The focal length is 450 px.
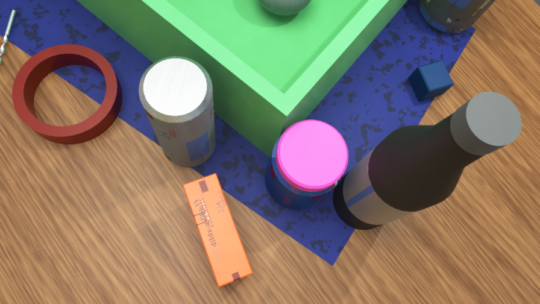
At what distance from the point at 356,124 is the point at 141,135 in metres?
0.222

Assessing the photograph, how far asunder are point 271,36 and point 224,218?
0.227 metres

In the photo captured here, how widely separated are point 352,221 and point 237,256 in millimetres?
127

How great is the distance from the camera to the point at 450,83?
1.526 feet

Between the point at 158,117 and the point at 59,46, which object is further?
the point at 59,46

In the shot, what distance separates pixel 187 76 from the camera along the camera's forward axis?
1.066 ft

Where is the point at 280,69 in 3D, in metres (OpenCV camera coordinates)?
(0.011, -0.088, 0.480)

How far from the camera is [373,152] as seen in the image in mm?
337

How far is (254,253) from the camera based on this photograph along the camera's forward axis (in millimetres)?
425

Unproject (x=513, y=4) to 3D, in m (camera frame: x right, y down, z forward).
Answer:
(0.295, -0.178, 0.540)

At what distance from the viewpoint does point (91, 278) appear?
405 millimetres

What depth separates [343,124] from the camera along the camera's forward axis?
472mm

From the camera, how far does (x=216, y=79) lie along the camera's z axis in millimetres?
381

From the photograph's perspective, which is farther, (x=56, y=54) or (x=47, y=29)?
(x=47, y=29)

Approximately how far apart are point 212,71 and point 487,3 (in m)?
0.301

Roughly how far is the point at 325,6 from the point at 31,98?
1.070ft

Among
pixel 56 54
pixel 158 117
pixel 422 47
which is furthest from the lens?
pixel 422 47

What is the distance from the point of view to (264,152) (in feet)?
1.481

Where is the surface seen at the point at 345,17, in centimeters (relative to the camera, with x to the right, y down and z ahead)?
(8.5, -15.2, 50.7)

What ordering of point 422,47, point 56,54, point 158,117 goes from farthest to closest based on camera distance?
point 422,47 > point 56,54 > point 158,117

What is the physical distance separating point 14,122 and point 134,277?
19.4 centimetres

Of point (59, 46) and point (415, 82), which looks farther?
point (415, 82)

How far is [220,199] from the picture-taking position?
1.188 ft
